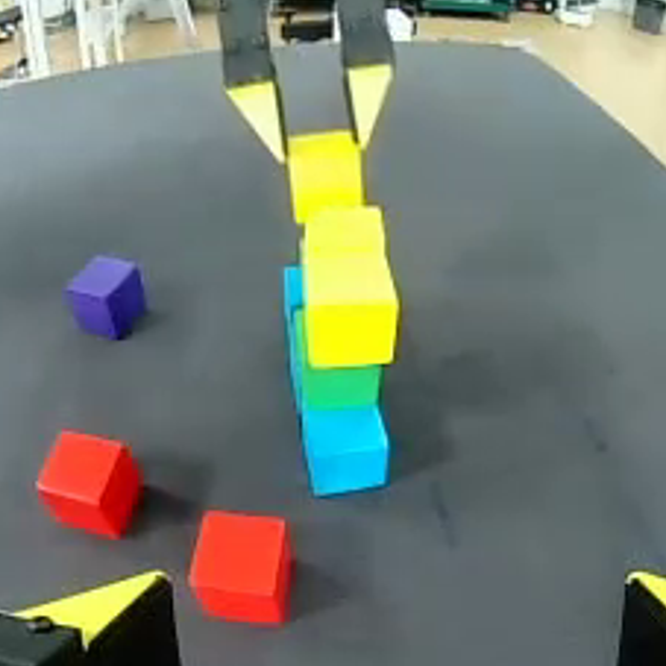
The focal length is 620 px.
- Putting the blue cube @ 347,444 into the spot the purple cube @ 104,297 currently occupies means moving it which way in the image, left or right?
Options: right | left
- left
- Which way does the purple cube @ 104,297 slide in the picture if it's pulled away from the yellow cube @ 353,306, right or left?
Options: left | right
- left
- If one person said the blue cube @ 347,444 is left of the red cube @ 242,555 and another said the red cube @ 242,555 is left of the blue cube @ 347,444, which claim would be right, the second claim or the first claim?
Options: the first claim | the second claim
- the second claim
